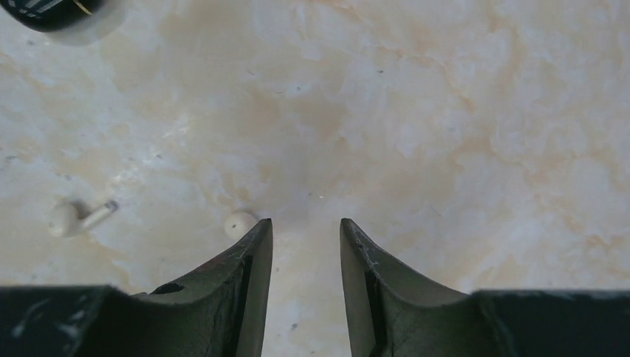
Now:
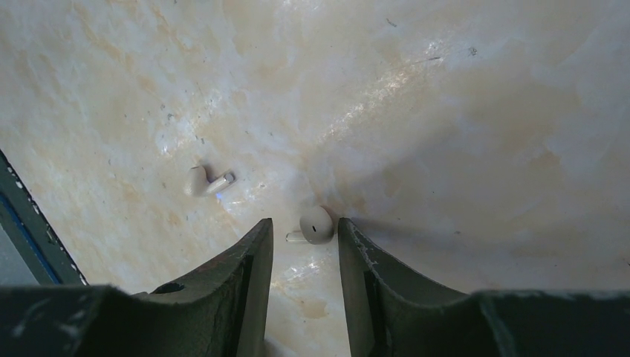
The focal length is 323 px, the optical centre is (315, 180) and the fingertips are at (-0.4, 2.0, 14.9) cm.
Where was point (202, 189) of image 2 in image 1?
[75, 226]
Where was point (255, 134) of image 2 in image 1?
[140, 160]
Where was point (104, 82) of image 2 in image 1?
out of view
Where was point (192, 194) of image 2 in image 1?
[63, 234]
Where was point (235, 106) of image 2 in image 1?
[117, 138]
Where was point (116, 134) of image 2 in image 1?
out of view
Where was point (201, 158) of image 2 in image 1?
[65, 196]
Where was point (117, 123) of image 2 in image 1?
out of view
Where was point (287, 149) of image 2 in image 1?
[177, 167]
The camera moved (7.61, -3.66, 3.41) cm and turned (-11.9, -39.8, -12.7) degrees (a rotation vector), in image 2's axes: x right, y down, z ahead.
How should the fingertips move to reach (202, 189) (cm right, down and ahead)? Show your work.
Match in image 1: (75, 226)
Lens distortion: small
Without the rotation = (75, 226) rotated by (11.9, 39.8, 12.7) degrees = (335, 133)
Disparity in x = 335 − 202 = 133 px
Pixels from centre = 335 − 315 = 20 px
Depth = (focal length × move right − pixels from centre × move ahead) / disparity = (323 × 7.61 − 20 × 3.41) / 133 = (2458.03 − 68.2) / 133 = 2389.83 / 133 = 18.0 cm
Right of the camera = (x − centre x) × depth / focal length = (202 − 315) × 18.0 / 323 = -6.3 cm
Down from the camera = (y − centre y) × depth / focal length = (189 − 180) × 18.0 / 323 = 0.5 cm
From the fingertips = (right, down, depth) − fingertips = (-6.3, 0.5, 18.0) − (-0.4, 2.0, 14.9) = (-5.9, -1.5, 3.1) cm
Is that point where the fingertips would close? no
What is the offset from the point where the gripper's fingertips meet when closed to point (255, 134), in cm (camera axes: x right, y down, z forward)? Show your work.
Match in image 1: (140, 160)
Lens distortion: small
Without the rotation = (140, 160) rotated by (11.9, 39.8, 12.7) degrees = (393, 83)
Disparity in x = 393 − 255 = 138 px
Pixels from centre = 393 − 315 = 78 px
Depth = (focal length × move right − pixels from centre × move ahead) / disparity = (323 × 7.61 − 78 × 3.41) / 138 = (2458.03 − 265.98) / 138 = 2192.05 / 138 = 15.9 cm
Right of the camera = (x − centre x) × depth / focal length = (255 − 315) × 15.9 / 323 = -3.0 cm
Down from the camera = (y − centre y) × depth / focal length = (134 − 180) × 15.9 / 323 = -2.3 cm
From the fingertips = (right, down, depth) − fingertips = (-3.0, -2.3, 15.9) − (-0.4, 2.0, 14.9) = (-2.6, -4.3, 1.0) cm
Is that point where the fingertips would close? no
